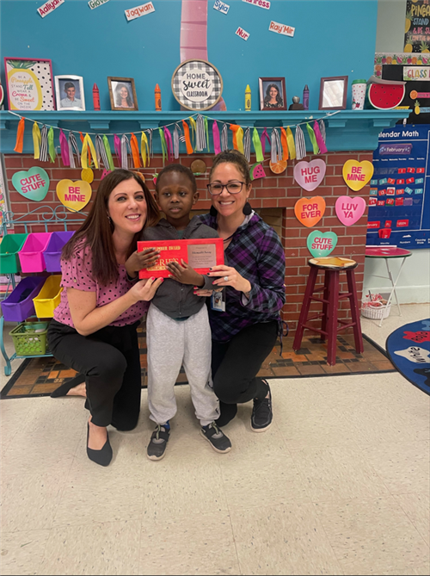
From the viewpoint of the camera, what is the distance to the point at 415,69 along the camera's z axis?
10.9ft

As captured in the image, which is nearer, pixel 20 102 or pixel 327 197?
pixel 20 102

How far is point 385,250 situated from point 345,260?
32.0 inches

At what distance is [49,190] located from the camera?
2.68m

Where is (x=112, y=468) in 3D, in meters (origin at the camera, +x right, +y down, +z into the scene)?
(-0.46, 0.80, 1.70)

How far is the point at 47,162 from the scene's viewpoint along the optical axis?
2.64 m

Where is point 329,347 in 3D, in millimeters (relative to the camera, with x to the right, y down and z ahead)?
(781, 404, 2590)

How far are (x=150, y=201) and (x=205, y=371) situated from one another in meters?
0.80

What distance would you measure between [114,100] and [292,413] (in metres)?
2.27

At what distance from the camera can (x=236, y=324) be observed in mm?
1854

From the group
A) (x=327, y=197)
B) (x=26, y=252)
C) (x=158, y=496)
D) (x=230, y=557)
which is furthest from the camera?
(x=327, y=197)

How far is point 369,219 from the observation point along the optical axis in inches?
139

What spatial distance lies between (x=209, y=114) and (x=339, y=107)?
3.06 feet

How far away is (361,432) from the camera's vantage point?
75.0 inches

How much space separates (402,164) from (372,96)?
0.95 m

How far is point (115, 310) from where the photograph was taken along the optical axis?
63.4 inches

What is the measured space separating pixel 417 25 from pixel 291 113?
1779 millimetres

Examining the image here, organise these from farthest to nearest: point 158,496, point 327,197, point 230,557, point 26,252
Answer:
point 327,197, point 26,252, point 158,496, point 230,557

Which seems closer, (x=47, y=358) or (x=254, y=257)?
(x=254, y=257)

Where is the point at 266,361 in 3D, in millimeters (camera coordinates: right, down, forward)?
(360, 515, 2682)

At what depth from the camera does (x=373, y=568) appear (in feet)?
4.07

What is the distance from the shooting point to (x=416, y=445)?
181 cm

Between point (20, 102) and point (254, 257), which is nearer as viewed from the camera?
point (254, 257)
